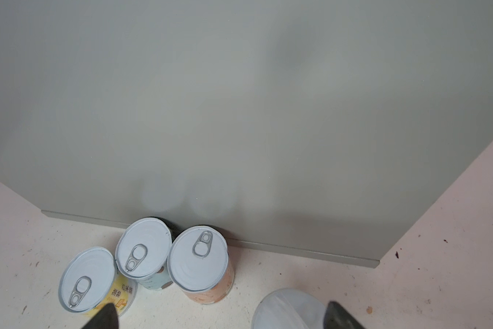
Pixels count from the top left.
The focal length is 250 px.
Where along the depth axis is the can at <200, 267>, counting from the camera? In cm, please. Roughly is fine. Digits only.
29
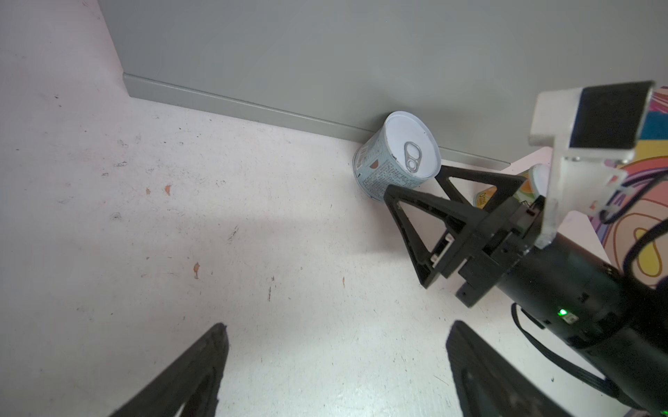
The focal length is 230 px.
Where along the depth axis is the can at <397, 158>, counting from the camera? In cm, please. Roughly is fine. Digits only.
22
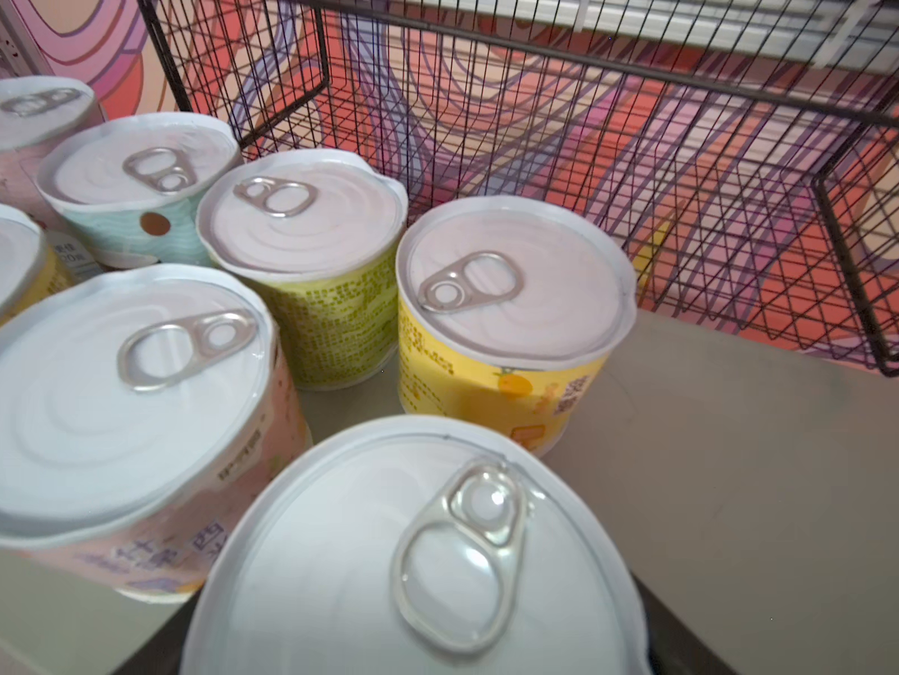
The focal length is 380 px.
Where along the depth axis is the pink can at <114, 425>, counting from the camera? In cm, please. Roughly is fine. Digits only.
9
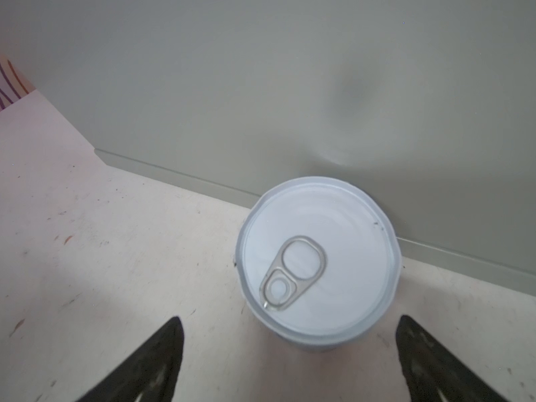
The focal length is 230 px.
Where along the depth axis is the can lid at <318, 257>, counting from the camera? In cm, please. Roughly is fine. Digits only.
10
